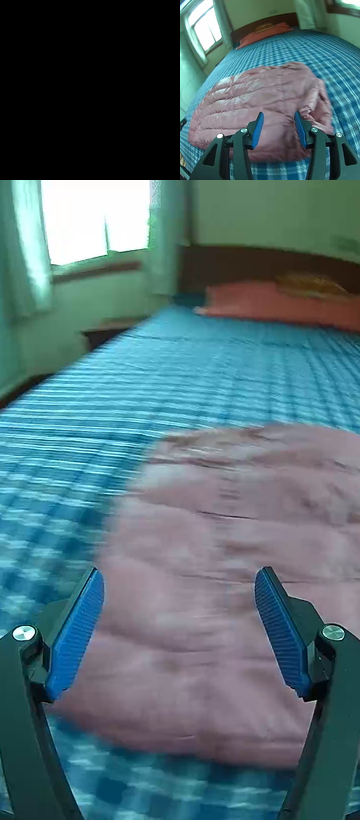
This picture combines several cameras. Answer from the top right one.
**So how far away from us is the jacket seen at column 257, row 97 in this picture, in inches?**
9.1in

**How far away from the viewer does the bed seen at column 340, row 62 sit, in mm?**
272mm

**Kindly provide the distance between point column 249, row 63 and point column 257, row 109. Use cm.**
44.9cm

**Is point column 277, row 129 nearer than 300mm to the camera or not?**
yes

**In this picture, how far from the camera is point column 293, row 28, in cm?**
115.8cm

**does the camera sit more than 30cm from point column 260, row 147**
no

